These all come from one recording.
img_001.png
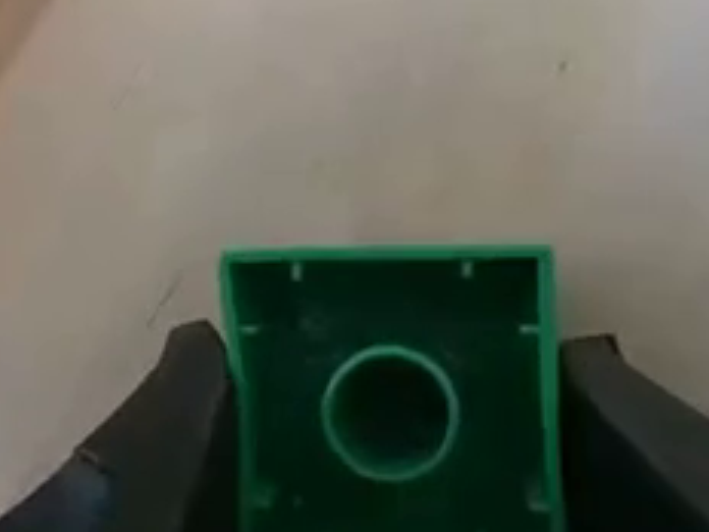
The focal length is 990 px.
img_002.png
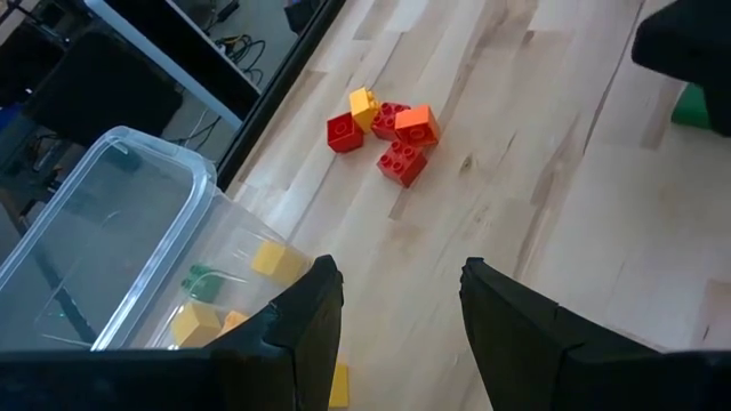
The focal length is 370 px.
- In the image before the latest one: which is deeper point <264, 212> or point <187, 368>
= point <264, 212>
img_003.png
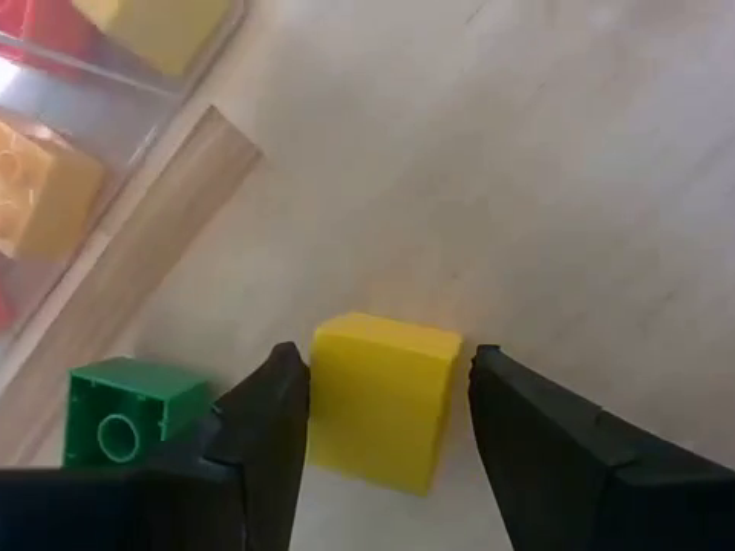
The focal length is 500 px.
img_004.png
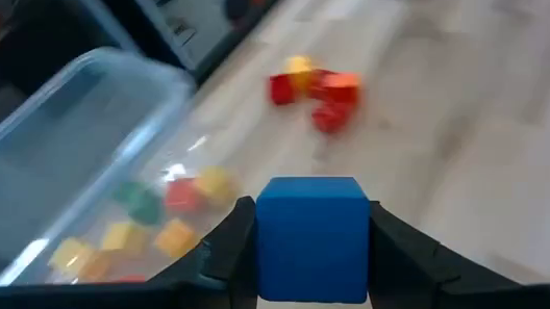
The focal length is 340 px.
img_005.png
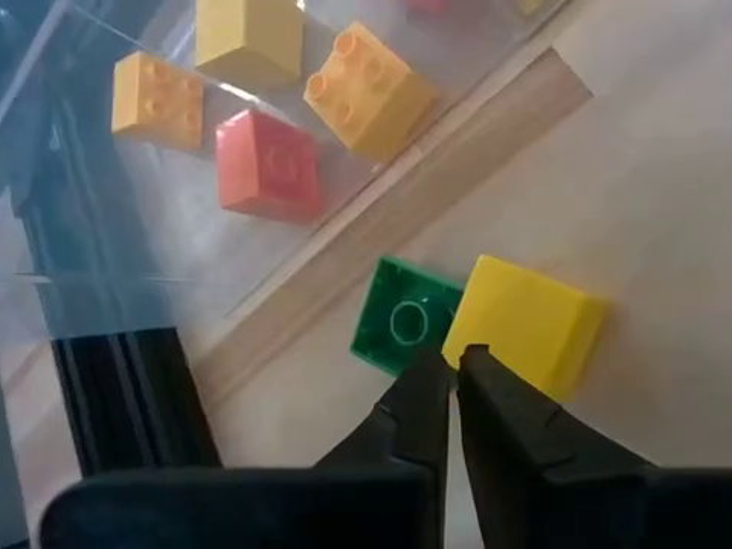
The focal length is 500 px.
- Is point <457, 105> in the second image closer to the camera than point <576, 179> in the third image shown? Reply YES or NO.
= NO.
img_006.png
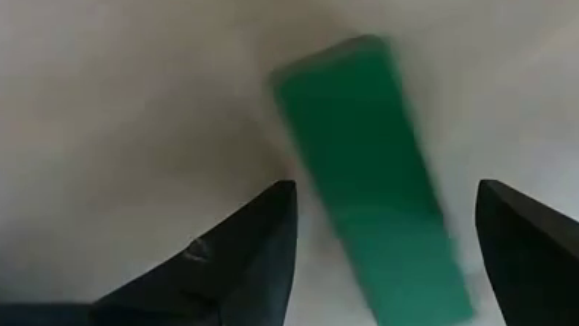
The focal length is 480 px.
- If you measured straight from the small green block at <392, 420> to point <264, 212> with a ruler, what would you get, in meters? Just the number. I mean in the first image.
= 0.033
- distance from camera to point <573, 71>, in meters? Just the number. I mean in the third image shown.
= 0.117
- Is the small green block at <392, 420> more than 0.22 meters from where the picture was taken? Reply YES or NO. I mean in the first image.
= NO.
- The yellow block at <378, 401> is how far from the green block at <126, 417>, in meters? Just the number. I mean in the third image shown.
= 0.069
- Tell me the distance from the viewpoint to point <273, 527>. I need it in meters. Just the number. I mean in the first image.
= 0.098
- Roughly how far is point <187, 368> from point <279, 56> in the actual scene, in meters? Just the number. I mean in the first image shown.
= 0.044
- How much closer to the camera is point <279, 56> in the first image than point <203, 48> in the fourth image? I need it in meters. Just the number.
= 2.105
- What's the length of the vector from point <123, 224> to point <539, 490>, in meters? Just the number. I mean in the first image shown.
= 0.060
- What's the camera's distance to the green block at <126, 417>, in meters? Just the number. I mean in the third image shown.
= 0.126
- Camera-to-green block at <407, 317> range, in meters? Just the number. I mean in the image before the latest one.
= 0.144
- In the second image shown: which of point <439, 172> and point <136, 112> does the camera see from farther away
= point <136, 112>
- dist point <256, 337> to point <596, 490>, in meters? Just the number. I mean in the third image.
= 0.099
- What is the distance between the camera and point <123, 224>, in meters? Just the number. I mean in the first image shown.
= 0.124
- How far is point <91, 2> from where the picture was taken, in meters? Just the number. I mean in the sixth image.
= 0.092
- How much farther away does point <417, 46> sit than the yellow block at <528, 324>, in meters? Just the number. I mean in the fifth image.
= 0.061
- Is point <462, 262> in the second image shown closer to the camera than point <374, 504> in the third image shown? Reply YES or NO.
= NO.
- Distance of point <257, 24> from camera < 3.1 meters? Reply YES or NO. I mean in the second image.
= YES.
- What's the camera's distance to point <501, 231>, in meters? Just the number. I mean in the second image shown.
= 0.284
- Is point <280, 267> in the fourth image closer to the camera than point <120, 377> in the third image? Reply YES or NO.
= YES.
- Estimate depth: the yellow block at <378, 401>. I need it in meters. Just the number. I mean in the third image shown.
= 0.107
